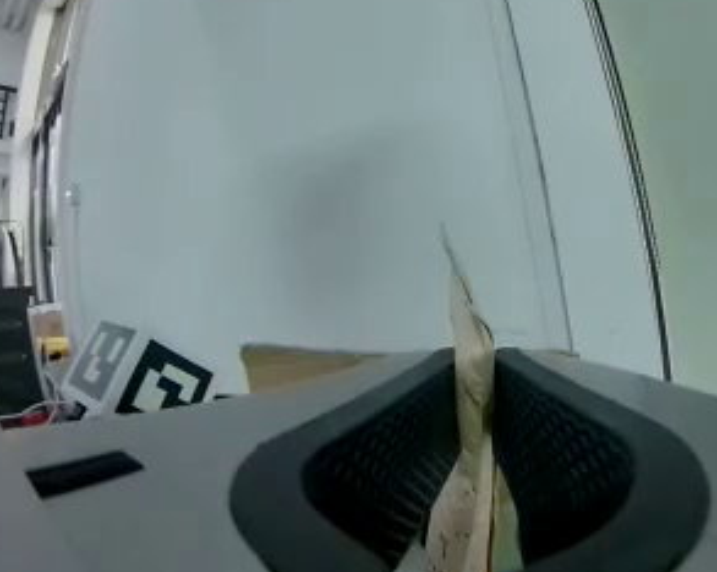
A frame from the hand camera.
(1) Find the distance between point (275,211) and the camera. Give it in cm.
Solution: The image puts point (275,211) at a depth of 70.1 cm.
(2) Could you estimate how far point (365,113) is from the camera? Give it in cm.
Solution: The distance from the camera to point (365,113) is 54.1 cm.
(3) Which is further off, point (400,201) or point (260,52)?
Solution: Of point (400,201) and point (260,52), the more distant from the viewpoint is point (260,52).
(4) Estimate the camera's range to point (485,277). Give it in cm.
Solution: The distance between the camera and point (485,277) comes out to 46.4 cm.
(5) How far is point (485,277) located from point (365,113)? Give it in cm.
Solution: Point (485,277) and point (365,113) are 31.1 cm apart.
